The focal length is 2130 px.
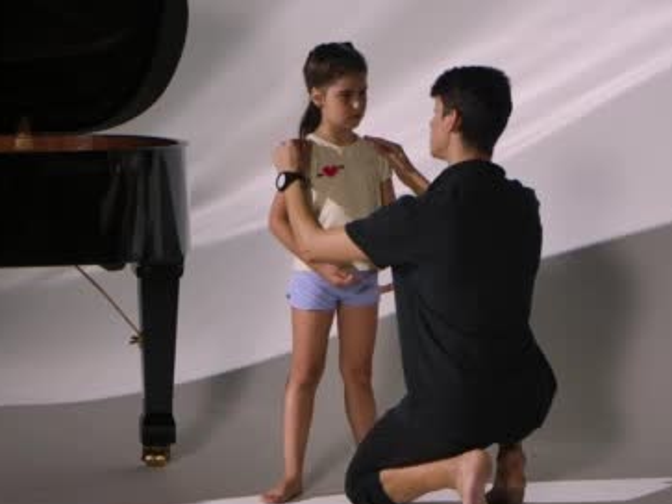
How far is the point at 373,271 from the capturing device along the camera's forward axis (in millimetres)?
4059

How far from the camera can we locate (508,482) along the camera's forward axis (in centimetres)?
395

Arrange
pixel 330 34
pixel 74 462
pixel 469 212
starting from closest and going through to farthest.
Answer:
pixel 469 212 → pixel 74 462 → pixel 330 34

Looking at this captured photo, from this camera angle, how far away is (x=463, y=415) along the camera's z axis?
3742 millimetres

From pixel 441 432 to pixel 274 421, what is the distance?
3.95ft

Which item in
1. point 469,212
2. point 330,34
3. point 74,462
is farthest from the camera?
point 330,34

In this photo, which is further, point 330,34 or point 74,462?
point 330,34

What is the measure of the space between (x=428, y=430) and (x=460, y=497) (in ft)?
0.81

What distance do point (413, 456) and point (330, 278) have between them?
38 cm

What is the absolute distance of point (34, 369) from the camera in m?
5.35

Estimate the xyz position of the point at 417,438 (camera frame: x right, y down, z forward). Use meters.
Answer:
(0.15, 0.33, 3.79)

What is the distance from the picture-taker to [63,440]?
473cm

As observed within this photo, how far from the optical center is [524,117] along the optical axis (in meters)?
4.96

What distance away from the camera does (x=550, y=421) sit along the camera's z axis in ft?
15.4

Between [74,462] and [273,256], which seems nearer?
[74,462]

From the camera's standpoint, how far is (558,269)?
4.80 metres

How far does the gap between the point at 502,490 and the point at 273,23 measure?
184 centimetres

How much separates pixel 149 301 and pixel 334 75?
68 cm

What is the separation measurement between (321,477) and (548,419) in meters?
0.67

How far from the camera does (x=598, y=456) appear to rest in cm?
443

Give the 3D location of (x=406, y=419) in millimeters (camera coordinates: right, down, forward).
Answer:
(126, 300, 3815)

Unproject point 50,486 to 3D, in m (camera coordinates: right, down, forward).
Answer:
(-0.57, 0.47, 4.24)

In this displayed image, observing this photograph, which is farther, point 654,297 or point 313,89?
point 654,297
